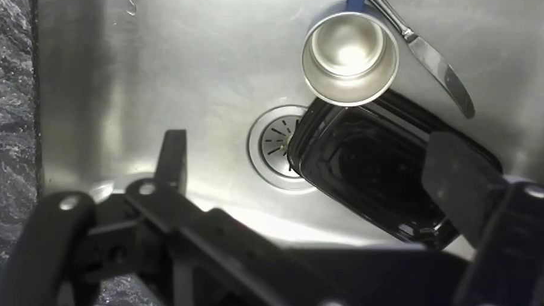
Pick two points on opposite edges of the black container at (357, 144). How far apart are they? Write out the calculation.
Real size ~ 13.8 cm
Edges: (357, 213), (424, 109)
Apparent size = sqrt((424 - 357)**2 + (213 - 109)**2) = 124 px
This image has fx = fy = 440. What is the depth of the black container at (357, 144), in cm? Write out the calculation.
Depth = focal length * real size / apparent size = 440 * 13.8 / 124 = 49.0 cm
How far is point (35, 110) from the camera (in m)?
0.487
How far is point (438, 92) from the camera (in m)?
0.488
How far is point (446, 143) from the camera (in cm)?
14.9
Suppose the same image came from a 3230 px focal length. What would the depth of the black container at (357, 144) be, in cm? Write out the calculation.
Depth = focal length * real size / apparent size = 3230 * 13.8 / 124 = 359.5 cm
